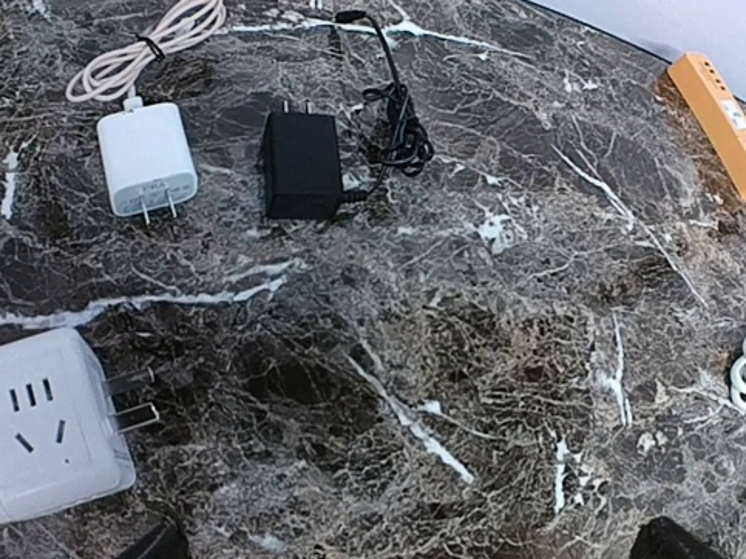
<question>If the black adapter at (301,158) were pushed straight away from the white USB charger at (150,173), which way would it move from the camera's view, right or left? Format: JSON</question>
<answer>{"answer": "right"}</answer>
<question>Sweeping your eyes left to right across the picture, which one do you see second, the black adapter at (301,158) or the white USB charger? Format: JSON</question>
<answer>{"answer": "the black adapter"}</answer>
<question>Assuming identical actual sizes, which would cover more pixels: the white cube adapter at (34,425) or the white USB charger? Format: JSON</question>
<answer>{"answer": "the white cube adapter"}</answer>
